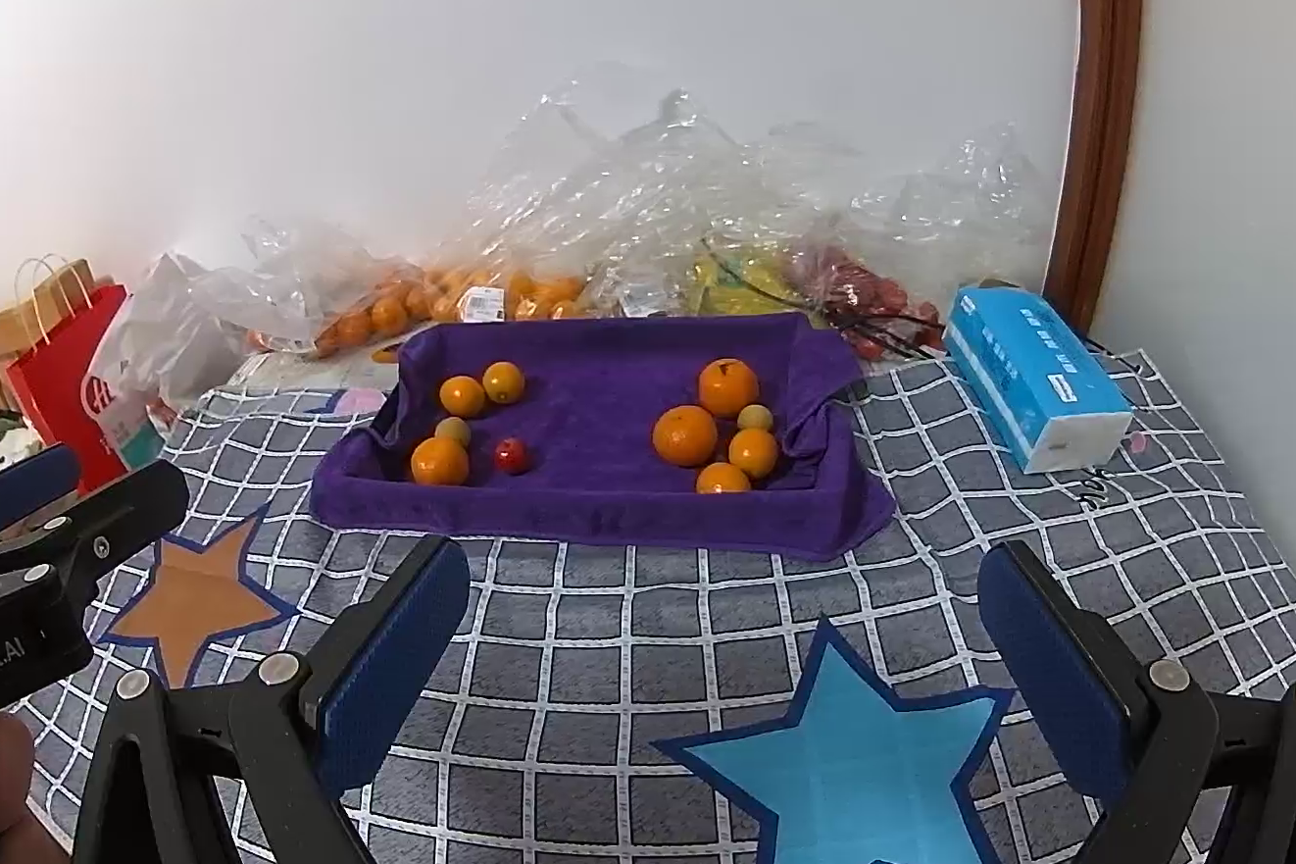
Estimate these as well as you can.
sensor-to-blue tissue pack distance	34.7 centimetres
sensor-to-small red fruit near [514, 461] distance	38.8 centimetres
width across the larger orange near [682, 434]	4.3 centimetres
